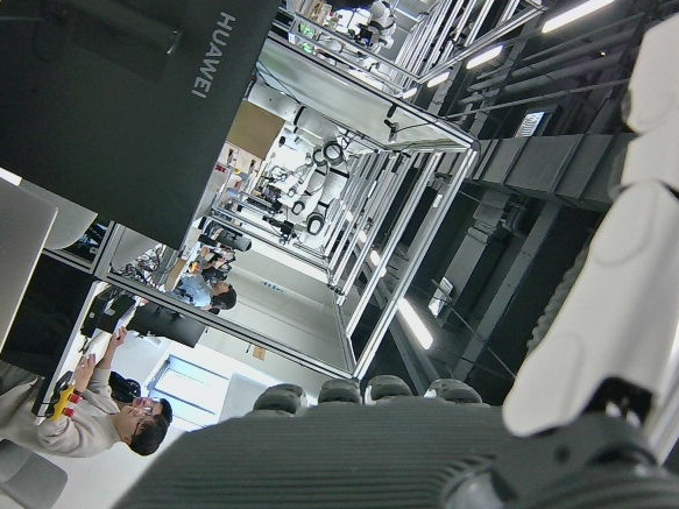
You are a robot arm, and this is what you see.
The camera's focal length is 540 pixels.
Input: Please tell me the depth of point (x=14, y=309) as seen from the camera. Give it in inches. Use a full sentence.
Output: From the lens, point (x=14, y=309) is about 32.7 inches away.
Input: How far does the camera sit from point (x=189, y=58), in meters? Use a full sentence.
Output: The camera is separated from point (x=189, y=58) by 0.671 meters.
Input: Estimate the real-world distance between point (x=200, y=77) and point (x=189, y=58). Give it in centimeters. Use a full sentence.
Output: From point (x=200, y=77) to point (x=189, y=58) it is 2.5 centimeters.
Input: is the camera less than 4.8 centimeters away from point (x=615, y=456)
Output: No.
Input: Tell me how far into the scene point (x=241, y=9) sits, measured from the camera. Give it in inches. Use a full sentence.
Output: In this image, the depth of point (x=241, y=9) is roughly 25.8 inches.
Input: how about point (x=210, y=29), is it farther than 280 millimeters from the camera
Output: Yes.
